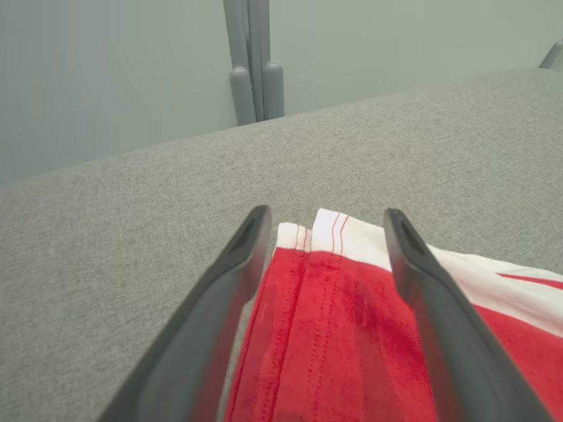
What's the range from the camera to the surface at (148,24) (centimeters)? Answer in JSON.

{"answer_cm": 44.9}

Depth-wise, the surface at (528,173) or the surface at (415,281): which comes first? Answer in JSON.

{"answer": "surface at (415,281)"}

what depth is the surface at (532,88) at
Measure in centimeters. Answer in JSON.

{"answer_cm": 32.0}

How far from the camera would you say the surface at (499,128) is (centimeters)? Answer in JSON.

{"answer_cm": 25.6}

How far apart are the surface at (532,88) and the surface at (148,24) in real space, point to point (centimeters)? Answer in JSON.

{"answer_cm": 55.8}

depth from camera for the surface at (272,331)
Measure in centimeters. Answer in JSON.

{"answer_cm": 14.2}

Between the surface at (499,128) and the surface at (44,329), how far is it (centimeters)? Answer in JSON.

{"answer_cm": 37.6}

